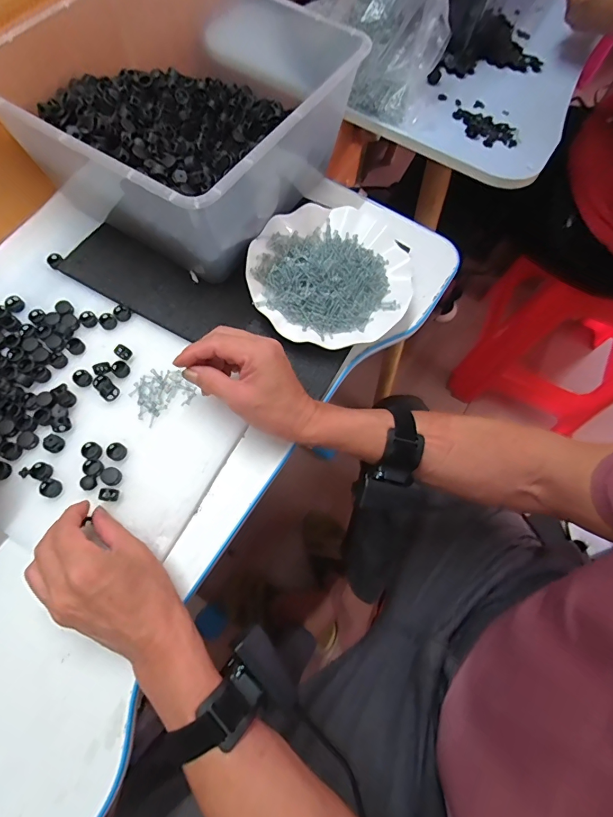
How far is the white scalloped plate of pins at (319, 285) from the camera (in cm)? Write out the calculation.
Endpoints: (245, 276), (411, 276)
Physical size ≈ 19.0 cm
Size in pixels = 411 - 245 = 166 px
Focal length ≈ 410 px
Distance from the camera = focal length * physical size / size in pixels = 410 * 19.0 / 166 = 46.9 cm
